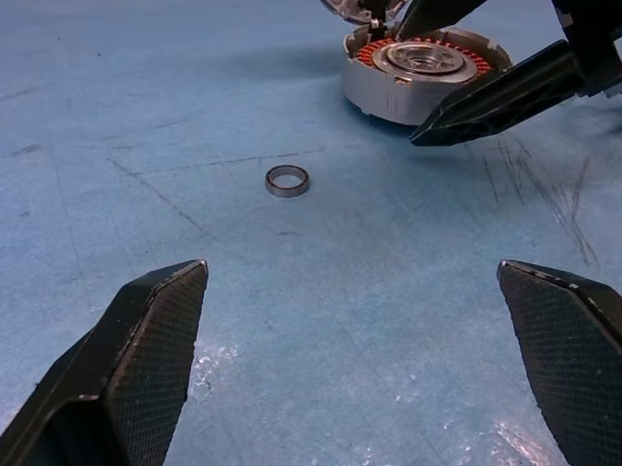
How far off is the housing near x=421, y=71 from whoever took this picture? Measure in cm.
~23.5 cm
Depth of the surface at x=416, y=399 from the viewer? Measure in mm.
~127 mm
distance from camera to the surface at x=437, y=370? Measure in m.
~0.134 m
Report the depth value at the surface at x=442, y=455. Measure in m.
~0.116 m
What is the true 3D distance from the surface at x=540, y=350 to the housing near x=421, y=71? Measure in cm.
~18.6 cm
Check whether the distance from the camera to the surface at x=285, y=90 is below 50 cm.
yes
